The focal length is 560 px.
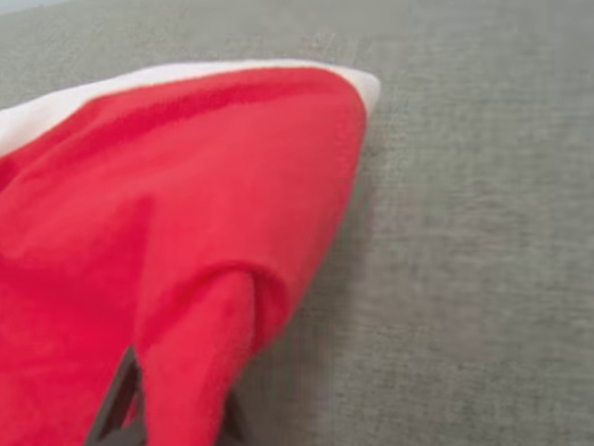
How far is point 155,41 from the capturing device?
8.67 inches

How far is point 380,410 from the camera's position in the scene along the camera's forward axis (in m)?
0.12

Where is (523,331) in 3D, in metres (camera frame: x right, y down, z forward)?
(0.047, 0.023, 0.126)

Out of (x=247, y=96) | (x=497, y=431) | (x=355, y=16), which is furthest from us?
(x=355, y=16)

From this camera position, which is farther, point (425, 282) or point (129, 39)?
point (129, 39)

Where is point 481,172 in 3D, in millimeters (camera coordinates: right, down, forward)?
(46, -12, 156)

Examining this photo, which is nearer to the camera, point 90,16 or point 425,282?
point 425,282

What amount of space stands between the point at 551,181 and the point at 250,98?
0.264 ft

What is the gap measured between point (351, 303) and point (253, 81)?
73 millimetres

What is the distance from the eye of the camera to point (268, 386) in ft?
0.39

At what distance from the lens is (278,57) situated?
0.657 ft

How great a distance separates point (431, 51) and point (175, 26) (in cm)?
9.7

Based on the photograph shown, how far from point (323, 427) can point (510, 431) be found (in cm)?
3.5

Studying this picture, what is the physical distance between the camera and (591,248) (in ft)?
0.46

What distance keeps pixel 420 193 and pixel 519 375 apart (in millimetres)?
52

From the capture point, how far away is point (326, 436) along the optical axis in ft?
0.37

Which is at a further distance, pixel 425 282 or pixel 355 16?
pixel 355 16

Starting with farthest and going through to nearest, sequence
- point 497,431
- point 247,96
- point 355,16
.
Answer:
point 355,16
point 247,96
point 497,431

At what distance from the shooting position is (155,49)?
216 millimetres

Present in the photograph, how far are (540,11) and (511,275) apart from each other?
11.0cm

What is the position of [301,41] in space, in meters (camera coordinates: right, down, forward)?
(0.000, -0.062, 0.206)

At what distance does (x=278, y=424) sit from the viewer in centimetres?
11.5

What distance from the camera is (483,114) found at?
0.562 ft
